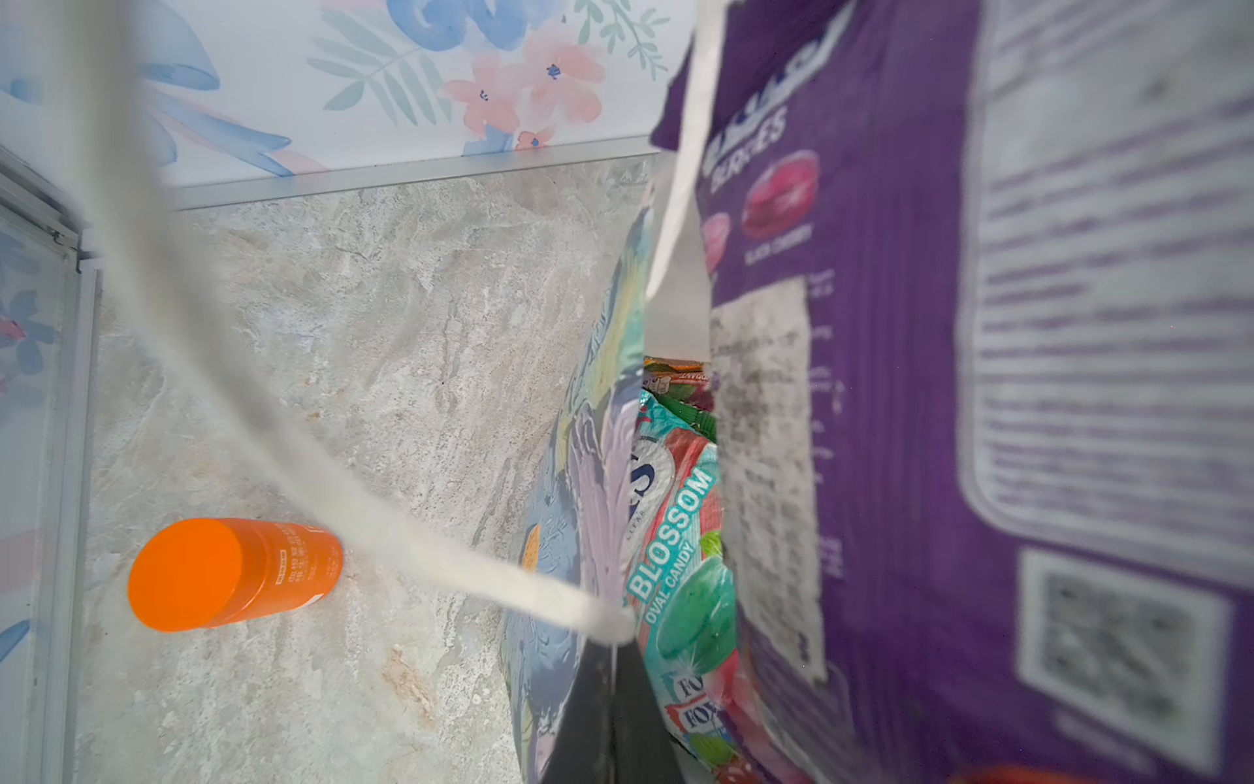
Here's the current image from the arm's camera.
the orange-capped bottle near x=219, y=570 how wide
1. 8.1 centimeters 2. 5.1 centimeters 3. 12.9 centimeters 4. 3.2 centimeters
2

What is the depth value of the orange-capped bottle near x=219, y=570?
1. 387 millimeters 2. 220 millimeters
2

